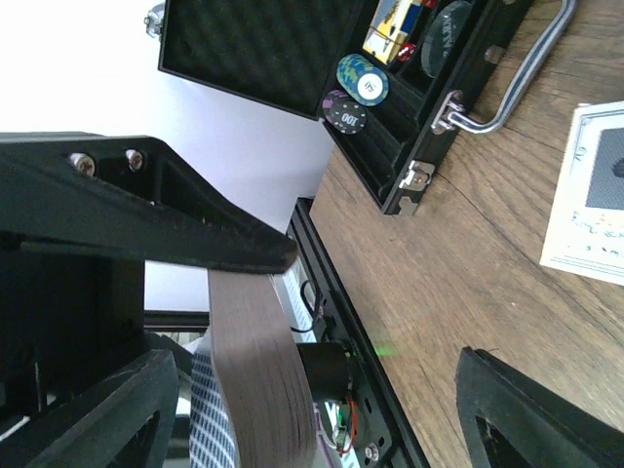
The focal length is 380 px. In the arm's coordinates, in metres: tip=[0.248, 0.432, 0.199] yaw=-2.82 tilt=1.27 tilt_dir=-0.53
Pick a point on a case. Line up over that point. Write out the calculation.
Case: pixel (283, 58)
Going straight down, the gripper lands: right of the picture
Error right in the picture ≈ -0.247 m
Error up in the picture ≈ 0.363 m
Picture right, in the arm's axes = (cos(yaw), sin(yaw)) = (cos(-2.82), sin(-2.82)) = (-0.949, -0.316)
Picture up, in the arm's axes = (-sin(yaw), cos(yaw)) = (0.316, -0.949)
Move = error right × picture right + error up × picture up = -0.247 × (-0.949, -0.316) + 0.363 × (0.316, -0.949) = (0.349, -0.266) m
New position = tip + move = (0.248, 0.432) + (0.349, -0.266) = (0.597, 0.166) m
Length of the move = √(0.349² + (-0.266)²) = 0.439 m
Lined up before moving (within 0.02 m)? 0.439 ≥ 0.02, so no
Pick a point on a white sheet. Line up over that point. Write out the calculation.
White sheet: pixel (585, 224)
Going straight down, the gripper lands: right of the picture
Error right in the picture ≈ -0.016 m
Error up in the picture ≈ 0.074 m
Picture right, in the arm's axes = (cos(yaw), sin(yaw)) = (cos(-2.82), sin(-2.82)) = (-0.949, -0.316)
Picture up, in the arm's axes = (-sin(yaw), cos(yaw)) = (0.316, -0.949)
Move = error right × picture right + error up × picture up = -0.016 × (-0.949, -0.316) + 0.074 × (0.316, -0.949) = (0.039, -0.065) m
New position = tip + move = (0.248, 0.432) + (0.039, -0.065) = (0.287, 0.367) m
Length of the move = √(0.039² + (-0.065)²) = 0.076 m
Lined up before moving (within 0.02 m)? 0.076 ≥ 0.02, so no
